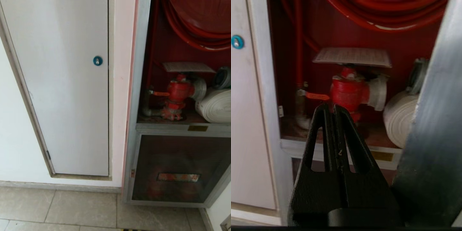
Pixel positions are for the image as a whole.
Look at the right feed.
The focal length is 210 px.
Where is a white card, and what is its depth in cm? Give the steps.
Position in the image: (352, 56)
Opposite edges: (317, 54), (390, 59)
Size in pixels = sqrt((390 - 317)^2 + (59 - 54)^2) = 73 px
Physical size ≈ 19.7 cm
Depth = focal length * physical size / size in pixels = 210 * 19.7 / 73 = 56.7 cm
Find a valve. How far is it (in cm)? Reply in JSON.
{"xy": [348, 93], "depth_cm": 60.9}
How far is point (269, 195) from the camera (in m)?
1.24
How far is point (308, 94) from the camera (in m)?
0.65
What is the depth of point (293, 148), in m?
0.71
